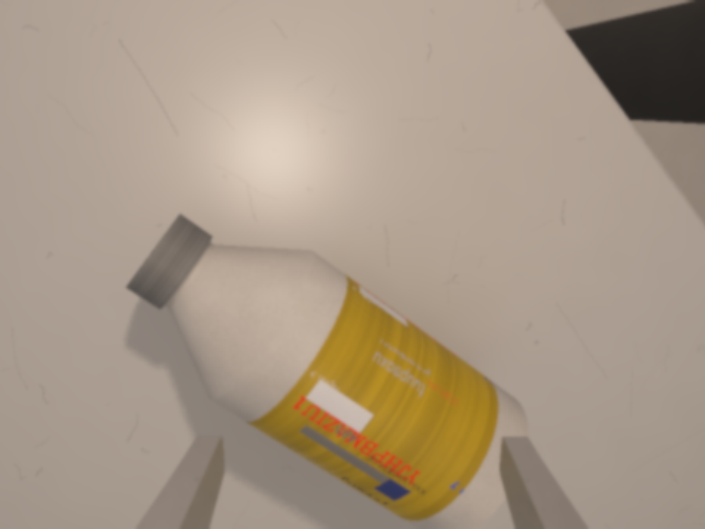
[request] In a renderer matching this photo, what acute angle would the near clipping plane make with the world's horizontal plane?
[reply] 16°.
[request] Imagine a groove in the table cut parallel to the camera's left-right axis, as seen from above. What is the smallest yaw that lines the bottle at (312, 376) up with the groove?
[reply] 38°.
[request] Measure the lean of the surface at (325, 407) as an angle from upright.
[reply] 85°.
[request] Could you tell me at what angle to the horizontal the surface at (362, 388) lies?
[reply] 17°.
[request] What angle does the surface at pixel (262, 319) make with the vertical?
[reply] 54°.
